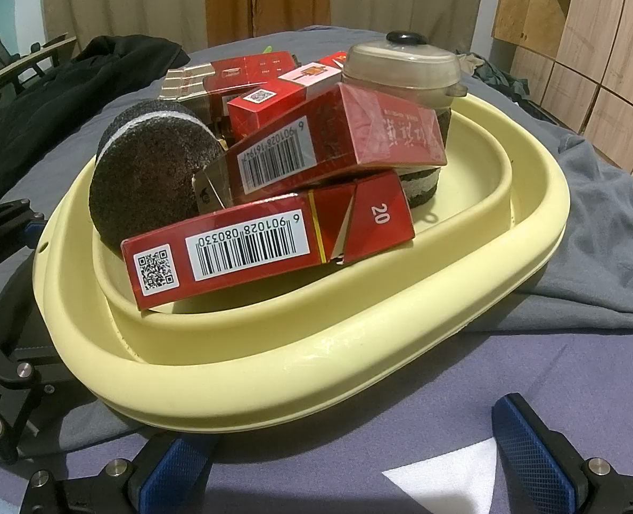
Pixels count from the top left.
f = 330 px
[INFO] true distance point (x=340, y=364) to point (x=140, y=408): 2 inches
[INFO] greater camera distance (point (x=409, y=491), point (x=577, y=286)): Point (x=577, y=286)
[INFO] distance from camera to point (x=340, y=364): 3 inches
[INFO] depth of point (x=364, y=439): 4 inches
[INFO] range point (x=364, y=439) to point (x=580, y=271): 6 inches
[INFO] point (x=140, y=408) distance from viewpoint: 3 inches
